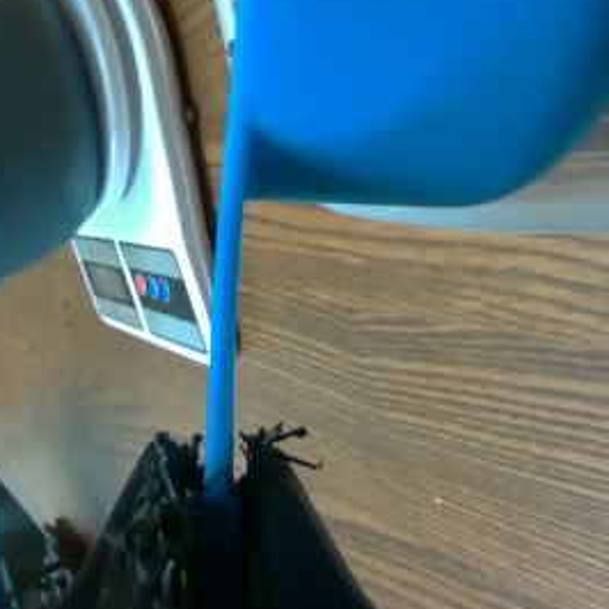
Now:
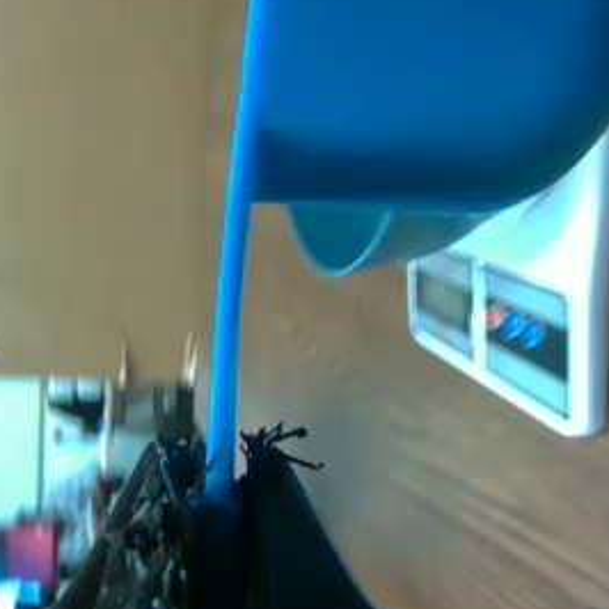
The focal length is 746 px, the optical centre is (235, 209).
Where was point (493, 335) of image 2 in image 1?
[145, 300]
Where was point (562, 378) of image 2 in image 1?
[193, 320]
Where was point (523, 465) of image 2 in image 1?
[204, 402]
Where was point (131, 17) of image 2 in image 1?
out of view
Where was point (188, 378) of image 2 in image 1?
out of view
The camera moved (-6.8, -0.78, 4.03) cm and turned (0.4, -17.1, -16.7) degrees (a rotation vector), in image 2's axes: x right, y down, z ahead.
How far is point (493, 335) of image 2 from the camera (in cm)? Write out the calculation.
Match in image 1: (145, 300)
Lens distortion: small
Without the rotation = (145, 300) rotated by (-0.4, 17.1, 16.7) degrees = (343, 308)
Parallax in x = 343 − 493 = -150 px
Pixels from centre = 343 − 235 = 108 px
Depth = (focal length × move right − pixels from centre × move ahead) ÷ parallax = (746 × (-6.8) − 108 × 4.03) ÷ (-150) = (-5072.8 − 435.24) ÷ (-150) = -5508.04 ÷ (-150) = 36.7 cm
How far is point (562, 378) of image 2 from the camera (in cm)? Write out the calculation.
Match in image 1: (193, 320)
Lens distortion: small
Without the rotation = (193, 320) rotated by (-0.4, 17.1, 16.7) degrees = (384, 344)
Parallax in x = 384 − 562 = -178 px
Pixels from centre = 384 − 235 = 149 px
Depth = (focal length × move right − pixels from centre × move ahead) ÷ parallax = (746 × (-6.8) − 149 × 4.03) ÷ (-178) = (-5072.8 − 600.47) ÷ (-178) = -5673.27 ÷ (-178) = 31.9 cm
